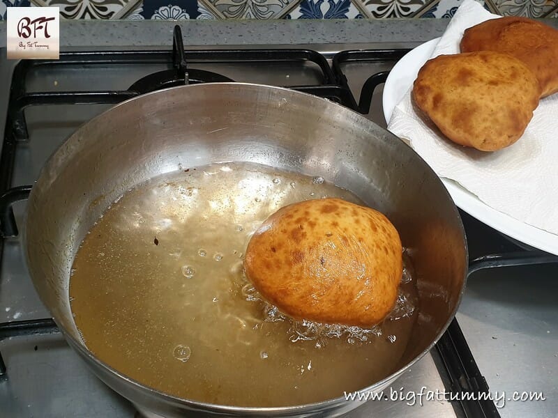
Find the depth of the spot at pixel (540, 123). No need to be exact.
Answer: 71 cm.
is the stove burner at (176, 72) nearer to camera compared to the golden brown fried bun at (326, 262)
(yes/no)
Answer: No.
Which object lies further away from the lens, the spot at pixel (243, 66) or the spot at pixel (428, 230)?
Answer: The spot at pixel (243, 66).
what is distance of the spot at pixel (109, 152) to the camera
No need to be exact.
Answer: 64 cm.
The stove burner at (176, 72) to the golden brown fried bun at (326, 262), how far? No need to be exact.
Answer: 27 cm.
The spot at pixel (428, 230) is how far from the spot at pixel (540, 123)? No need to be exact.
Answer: 18 cm.
